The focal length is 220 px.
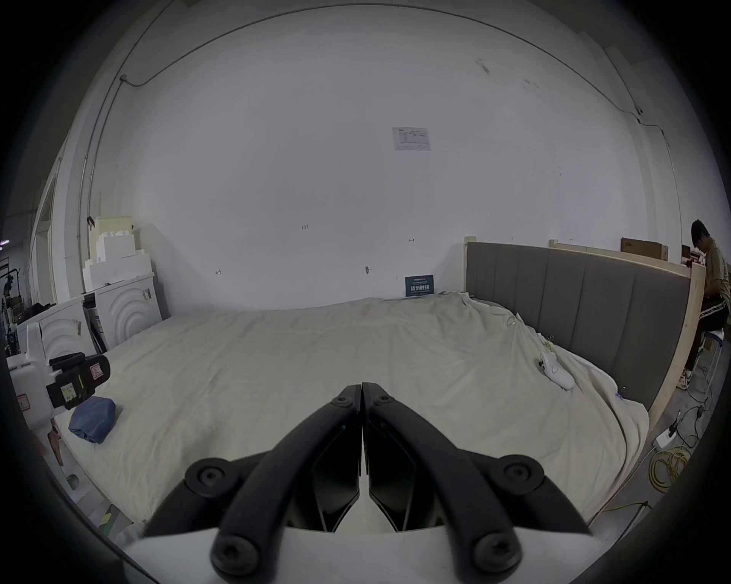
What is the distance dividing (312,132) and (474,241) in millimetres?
1166

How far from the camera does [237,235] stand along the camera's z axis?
117.5 cm

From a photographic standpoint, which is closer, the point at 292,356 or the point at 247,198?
the point at 292,356

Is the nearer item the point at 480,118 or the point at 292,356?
the point at 292,356

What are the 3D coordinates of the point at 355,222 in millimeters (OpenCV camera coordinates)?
(-60, -402, 1189)

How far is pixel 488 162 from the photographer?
43.49 inches

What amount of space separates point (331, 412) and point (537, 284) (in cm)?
78.0

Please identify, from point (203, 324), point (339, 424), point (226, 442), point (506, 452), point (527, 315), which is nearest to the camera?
point (339, 424)

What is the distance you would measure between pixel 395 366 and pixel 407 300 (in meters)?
0.633

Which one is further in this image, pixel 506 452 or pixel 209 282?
pixel 209 282

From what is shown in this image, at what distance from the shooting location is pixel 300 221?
3.855 feet

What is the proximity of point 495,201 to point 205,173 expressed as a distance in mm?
1950

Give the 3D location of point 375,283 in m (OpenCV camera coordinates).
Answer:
(0.060, -0.053, 1.274)

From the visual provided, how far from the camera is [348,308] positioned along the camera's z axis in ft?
3.643

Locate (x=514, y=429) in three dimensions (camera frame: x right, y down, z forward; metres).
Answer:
(0.286, 0.263, 0.295)

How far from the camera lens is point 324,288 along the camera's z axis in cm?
127.0

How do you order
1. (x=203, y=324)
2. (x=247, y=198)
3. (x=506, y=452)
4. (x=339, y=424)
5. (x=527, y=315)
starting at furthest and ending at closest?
(x=247, y=198) → (x=203, y=324) → (x=527, y=315) → (x=506, y=452) → (x=339, y=424)

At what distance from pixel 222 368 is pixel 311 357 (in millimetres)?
301

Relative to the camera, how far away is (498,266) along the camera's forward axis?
82.2cm

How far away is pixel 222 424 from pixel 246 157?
141.4 centimetres

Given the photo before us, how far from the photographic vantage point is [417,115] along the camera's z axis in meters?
1.026

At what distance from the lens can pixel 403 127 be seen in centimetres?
105.0

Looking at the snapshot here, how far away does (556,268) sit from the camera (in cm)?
48.2
